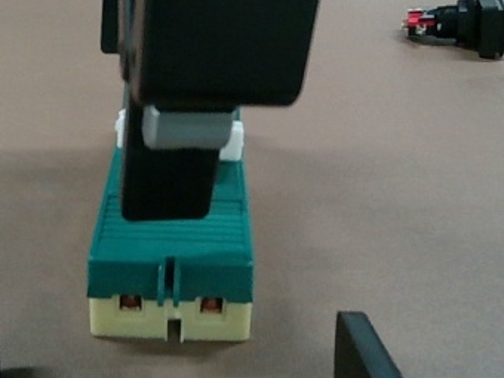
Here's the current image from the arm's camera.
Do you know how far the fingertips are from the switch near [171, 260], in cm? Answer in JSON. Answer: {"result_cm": 3.4}
